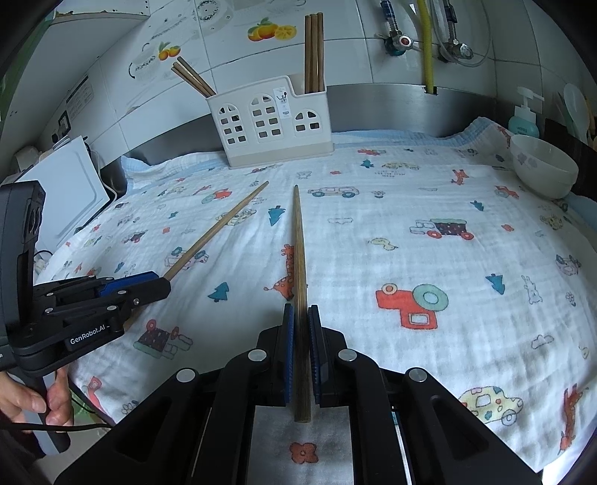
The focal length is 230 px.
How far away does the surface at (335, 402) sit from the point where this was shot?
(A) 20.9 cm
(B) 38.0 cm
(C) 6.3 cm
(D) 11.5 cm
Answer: C
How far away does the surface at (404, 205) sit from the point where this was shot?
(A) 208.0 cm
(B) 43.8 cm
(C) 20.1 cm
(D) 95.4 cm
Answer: C
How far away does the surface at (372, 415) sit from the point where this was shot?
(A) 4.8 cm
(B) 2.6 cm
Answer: A
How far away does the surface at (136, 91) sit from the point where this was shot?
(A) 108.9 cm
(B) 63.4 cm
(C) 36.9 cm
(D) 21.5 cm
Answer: C
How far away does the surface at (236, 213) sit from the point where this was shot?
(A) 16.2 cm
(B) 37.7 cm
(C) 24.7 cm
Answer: C
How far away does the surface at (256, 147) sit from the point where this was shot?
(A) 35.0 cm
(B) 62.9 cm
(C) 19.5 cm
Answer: A
